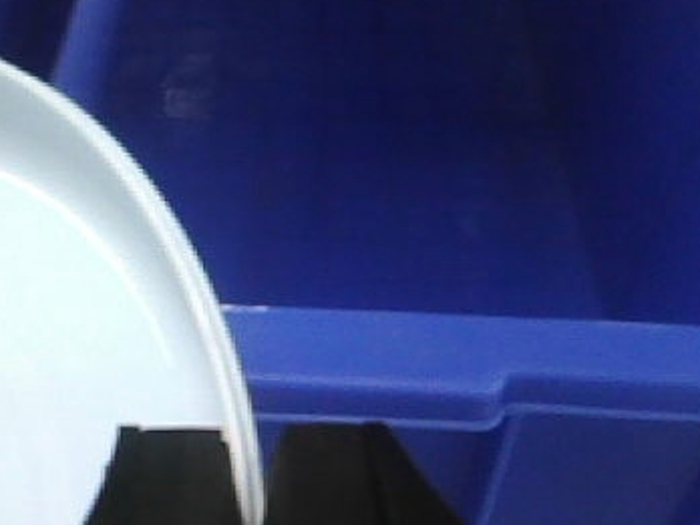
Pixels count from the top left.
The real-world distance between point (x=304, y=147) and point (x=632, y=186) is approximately 7.1 inches.
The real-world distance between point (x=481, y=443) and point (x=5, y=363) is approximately 6.1 inches.
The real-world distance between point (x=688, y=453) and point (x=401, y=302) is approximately 8.2 inches.
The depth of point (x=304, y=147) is 21.6 inches.
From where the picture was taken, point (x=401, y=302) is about 18.7 inches away.
